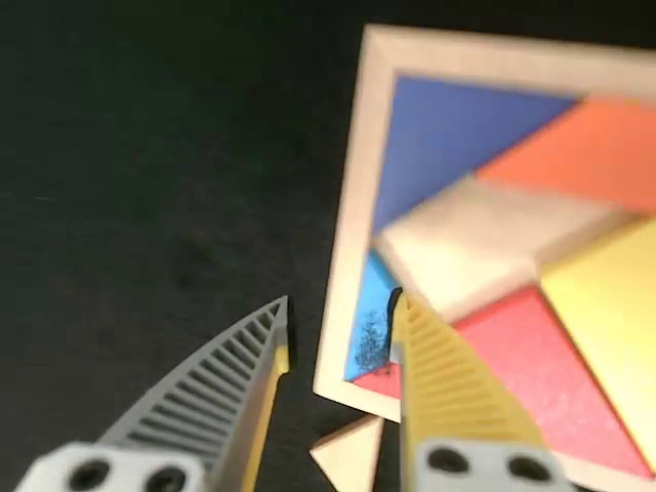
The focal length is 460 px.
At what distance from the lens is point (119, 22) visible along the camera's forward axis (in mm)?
166

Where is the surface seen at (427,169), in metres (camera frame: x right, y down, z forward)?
(0.034, -0.022, 0.144)

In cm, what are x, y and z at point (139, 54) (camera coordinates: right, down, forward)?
(-6.3, -6.6, 16.7)

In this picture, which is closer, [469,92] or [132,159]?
[469,92]

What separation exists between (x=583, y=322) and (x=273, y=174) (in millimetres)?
109

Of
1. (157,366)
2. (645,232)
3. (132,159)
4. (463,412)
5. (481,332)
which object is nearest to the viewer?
(463,412)

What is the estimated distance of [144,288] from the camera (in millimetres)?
195

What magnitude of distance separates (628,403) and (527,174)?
0.077m

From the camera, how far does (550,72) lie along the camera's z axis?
12.6 centimetres

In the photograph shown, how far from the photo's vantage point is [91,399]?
22.3 centimetres

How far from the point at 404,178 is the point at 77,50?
131 mm

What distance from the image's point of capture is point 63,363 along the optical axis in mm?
223

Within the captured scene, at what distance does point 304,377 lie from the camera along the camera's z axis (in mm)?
181

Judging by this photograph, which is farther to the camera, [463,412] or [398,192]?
[398,192]

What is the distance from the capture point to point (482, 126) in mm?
135

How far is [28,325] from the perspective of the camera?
0.224m

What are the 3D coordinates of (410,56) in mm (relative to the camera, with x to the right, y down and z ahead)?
(27, -53, 135)

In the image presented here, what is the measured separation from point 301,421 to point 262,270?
6.4 cm

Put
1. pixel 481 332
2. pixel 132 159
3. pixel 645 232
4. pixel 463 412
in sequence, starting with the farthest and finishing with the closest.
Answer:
1. pixel 132 159
2. pixel 481 332
3. pixel 645 232
4. pixel 463 412

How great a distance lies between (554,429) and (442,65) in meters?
0.119

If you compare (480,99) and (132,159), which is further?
(132,159)

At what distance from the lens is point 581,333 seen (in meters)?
0.142
